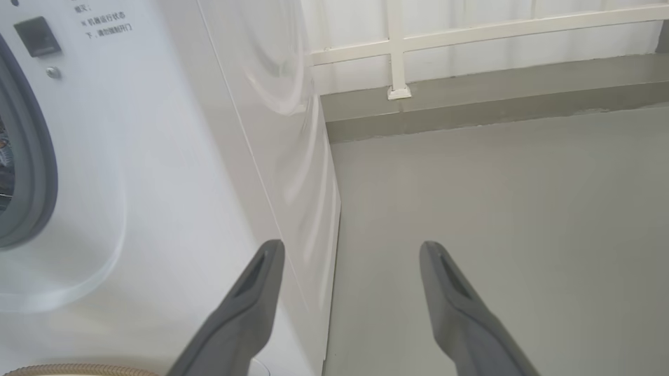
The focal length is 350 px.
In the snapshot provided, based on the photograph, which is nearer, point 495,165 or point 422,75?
point 495,165

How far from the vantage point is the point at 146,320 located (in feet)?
1.20

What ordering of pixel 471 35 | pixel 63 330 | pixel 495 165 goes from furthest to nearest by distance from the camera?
1. pixel 471 35
2. pixel 495 165
3. pixel 63 330

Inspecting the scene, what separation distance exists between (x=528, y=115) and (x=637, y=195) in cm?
40.3

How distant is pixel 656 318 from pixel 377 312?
375 millimetres

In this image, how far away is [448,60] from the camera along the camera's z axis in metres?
1.13

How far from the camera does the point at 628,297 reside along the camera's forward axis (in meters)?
0.46

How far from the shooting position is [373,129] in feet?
3.45

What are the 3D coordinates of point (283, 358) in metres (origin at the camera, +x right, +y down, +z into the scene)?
(-0.060, 0.201, 0.393)

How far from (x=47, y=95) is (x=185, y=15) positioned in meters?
0.12

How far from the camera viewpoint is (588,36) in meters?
1.06

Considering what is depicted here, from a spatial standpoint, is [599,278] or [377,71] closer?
[599,278]

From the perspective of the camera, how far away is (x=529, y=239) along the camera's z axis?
0.60m

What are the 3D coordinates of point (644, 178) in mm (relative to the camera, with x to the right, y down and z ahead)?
(621, -21, 668)

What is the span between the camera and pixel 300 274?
0.41 m

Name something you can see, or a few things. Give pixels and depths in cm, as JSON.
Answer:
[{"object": "big white front-loading washing machine", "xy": [189, 154], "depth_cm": 24.5}]

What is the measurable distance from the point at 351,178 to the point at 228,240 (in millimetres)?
635

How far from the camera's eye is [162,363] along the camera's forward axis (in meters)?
0.42
